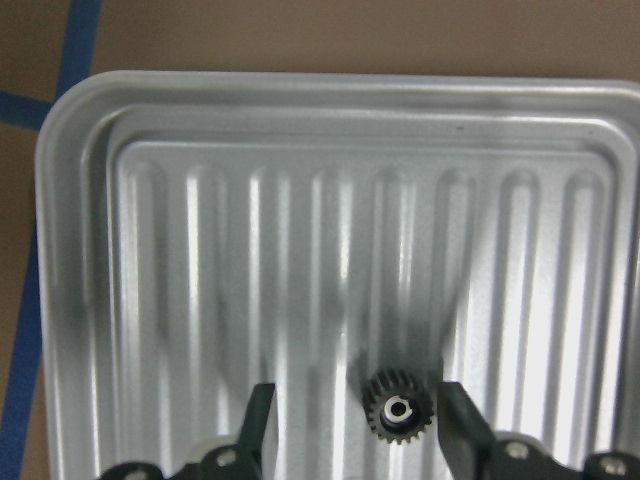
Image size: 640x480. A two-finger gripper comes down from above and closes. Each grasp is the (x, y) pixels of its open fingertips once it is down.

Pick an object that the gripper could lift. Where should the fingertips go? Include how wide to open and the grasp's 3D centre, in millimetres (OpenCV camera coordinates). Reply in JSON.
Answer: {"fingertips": [[331, 419], [458, 382]], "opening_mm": 44, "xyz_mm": [23, 55, 154]}

